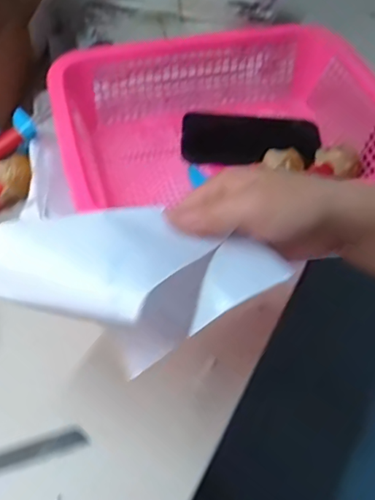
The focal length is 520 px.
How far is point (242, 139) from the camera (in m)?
0.632
